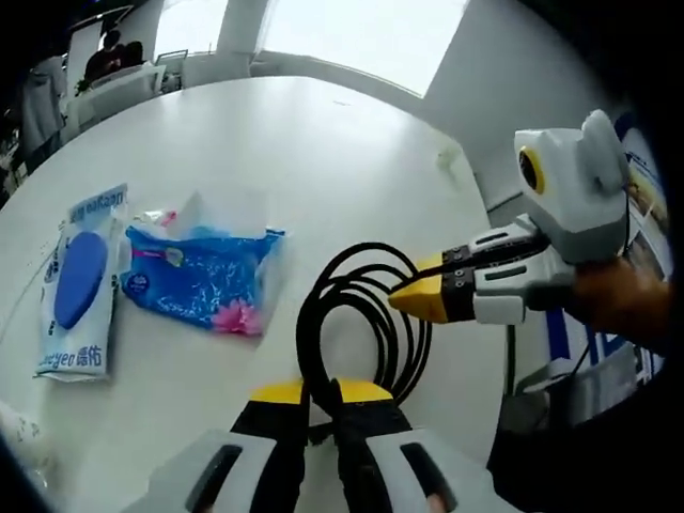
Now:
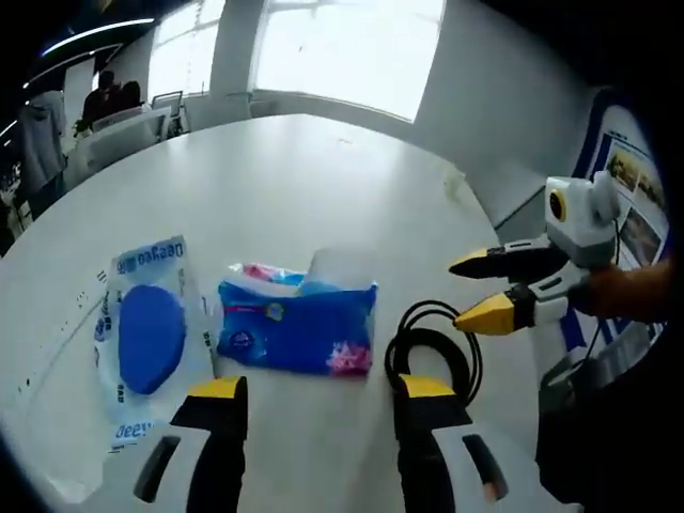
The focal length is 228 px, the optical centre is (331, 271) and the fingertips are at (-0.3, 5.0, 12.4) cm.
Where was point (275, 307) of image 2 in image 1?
[175, 252]
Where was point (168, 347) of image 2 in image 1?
[87, 287]
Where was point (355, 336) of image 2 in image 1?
[244, 289]
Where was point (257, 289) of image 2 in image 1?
[151, 232]
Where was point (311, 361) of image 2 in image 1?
[198, 311]
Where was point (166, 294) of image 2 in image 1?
[99, 240]
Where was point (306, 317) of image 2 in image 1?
[197, 264]
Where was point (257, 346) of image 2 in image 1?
[151, 290]
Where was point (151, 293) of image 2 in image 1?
[89, 239]
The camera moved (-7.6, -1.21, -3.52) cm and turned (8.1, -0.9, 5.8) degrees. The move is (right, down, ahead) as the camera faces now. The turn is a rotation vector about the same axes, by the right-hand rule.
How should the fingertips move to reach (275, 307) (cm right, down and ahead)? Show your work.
Match in image 1: (175, 252)
Lens distortion: too large to triangulate
Estimated depth ~ 18.6 cm
Right of the camera = (x - centre x) * depth / focal length = (275 - 331) * 18.6 / 228 = -4.6 cm
Down from the camera = (y - centre y) * depth / focal length = (307 - 271) * 18.6 / 228 = 2.9 cm
From the fingertips = (right, down, depth) - fingertips = (-4.6, 2.9, 18.6) - (-0.3, 5.0, 12.4) = (-4.3, -2.1, 6.2) cm
If I closed now, would that point be between the fingertips? no
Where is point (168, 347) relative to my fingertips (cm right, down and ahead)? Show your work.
Match in image 1: (87, 287)
Lens distortion: too large to triangulate
Estimated depth ~ 14.5 cm
Right of the camera ~ -13.5 cm
Down from the camera ~ 6.3 cm
From the fingertips = (right, down, depth) - fingertips = (-13.5, 6.3, 14.5) - (-0.3, 5.0, 12.4) = (-13.2, 1.3, 2.1) cm
If I closed now, would that point be between the fingertips? no
